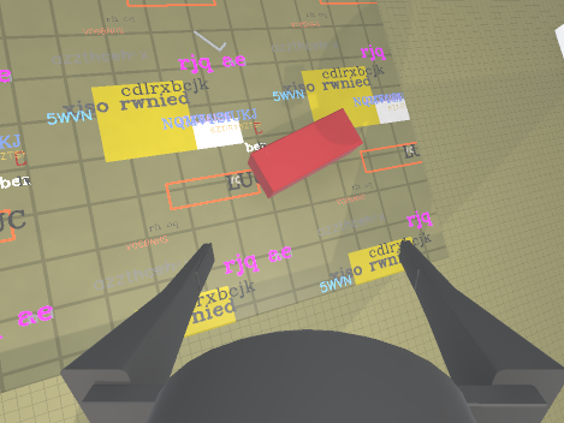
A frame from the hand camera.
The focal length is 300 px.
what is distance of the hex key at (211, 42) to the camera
Roughly 376mm.
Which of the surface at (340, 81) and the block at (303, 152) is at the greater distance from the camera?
The surface at (340, 81).
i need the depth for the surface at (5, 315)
Roughly 291mm.
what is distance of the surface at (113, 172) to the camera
Roughly 331mm.
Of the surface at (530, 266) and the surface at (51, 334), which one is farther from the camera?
The surface at (530, 266).
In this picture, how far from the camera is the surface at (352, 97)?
Roughly 409mm.
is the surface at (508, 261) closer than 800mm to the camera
No.
